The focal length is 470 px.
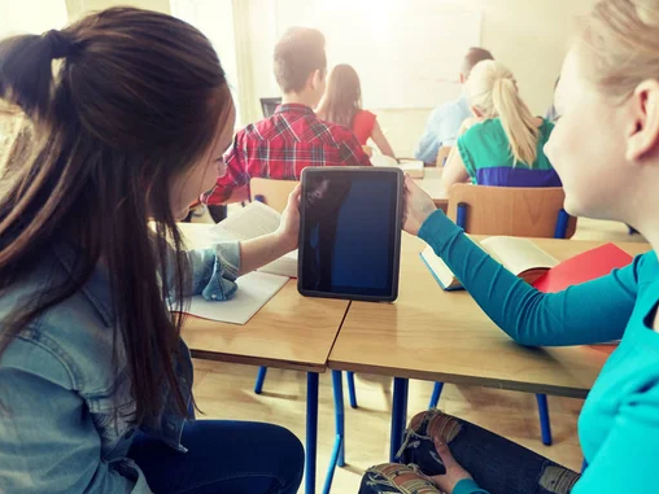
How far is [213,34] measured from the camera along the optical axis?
469 cm

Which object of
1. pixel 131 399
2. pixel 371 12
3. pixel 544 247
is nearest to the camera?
pixel 131 399

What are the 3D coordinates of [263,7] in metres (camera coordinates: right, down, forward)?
(-0.70, -2.57, 4.99)

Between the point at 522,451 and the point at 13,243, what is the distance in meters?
0.84

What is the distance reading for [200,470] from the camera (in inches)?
33.6

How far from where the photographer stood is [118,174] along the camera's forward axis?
0.55 m

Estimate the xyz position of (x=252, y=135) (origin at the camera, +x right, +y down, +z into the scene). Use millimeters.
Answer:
(-302, -436, 1823)

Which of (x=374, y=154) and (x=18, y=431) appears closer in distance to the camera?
(x=18, y=431)

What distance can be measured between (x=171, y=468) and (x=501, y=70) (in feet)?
6.47

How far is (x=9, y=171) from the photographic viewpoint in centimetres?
56

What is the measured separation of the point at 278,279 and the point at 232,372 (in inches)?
39.1

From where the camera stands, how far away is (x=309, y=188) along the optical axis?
3.04 feet

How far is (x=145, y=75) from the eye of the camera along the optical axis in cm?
53

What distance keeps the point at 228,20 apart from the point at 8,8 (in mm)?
2493

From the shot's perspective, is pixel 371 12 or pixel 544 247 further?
pixel 371 12

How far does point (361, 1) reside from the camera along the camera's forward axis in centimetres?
482

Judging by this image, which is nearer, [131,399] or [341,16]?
[131,399]

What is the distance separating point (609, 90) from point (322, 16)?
16.4ft

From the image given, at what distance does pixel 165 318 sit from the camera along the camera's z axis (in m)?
0.65

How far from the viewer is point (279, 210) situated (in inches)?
61.9

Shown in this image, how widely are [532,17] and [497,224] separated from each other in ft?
13.4

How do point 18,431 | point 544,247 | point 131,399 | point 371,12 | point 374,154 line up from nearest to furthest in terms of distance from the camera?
1. point 18,431
2. point 131,399
3. point 544,247
4. point 374,154
5. point 371,12

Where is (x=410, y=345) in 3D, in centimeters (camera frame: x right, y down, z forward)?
(14, 17, 81)
